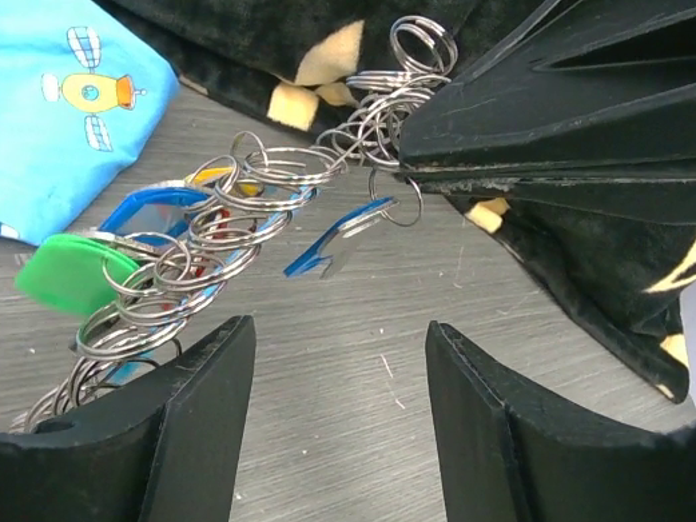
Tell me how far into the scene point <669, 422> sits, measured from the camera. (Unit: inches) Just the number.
19.6
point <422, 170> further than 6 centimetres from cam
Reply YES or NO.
YES.
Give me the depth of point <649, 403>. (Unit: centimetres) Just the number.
49.4
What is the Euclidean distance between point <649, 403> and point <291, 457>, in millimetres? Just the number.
384
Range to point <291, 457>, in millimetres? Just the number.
285
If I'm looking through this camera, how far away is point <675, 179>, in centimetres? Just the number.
11.6
